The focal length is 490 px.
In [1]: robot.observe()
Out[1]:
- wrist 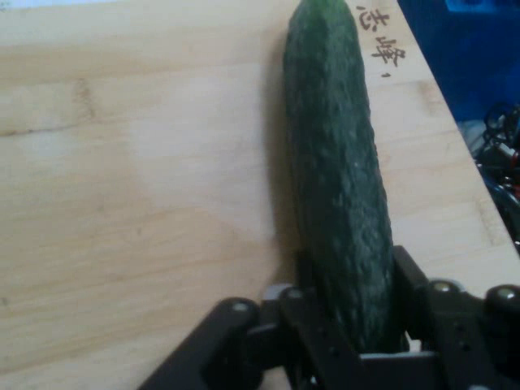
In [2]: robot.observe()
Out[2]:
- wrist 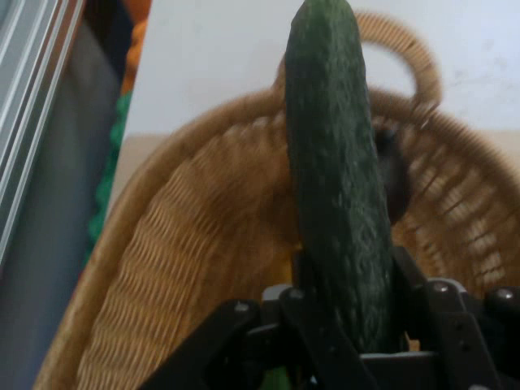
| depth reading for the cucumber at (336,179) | 15.4 centimetres. |
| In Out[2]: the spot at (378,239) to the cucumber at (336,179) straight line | 2.4 centimetres. |
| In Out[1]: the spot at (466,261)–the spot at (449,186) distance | 3.8 centimetres. |
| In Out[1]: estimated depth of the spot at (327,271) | 16.7 centimetres. |
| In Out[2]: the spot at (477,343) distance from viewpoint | 10.7 centimetres. |
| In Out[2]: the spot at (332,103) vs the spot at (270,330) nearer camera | The spot at (270,330). |
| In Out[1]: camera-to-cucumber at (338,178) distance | 17.6 centimetres. |
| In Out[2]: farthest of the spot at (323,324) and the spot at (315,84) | The spot at (315,84). |
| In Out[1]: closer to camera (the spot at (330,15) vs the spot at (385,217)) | The spot at (385,217). |
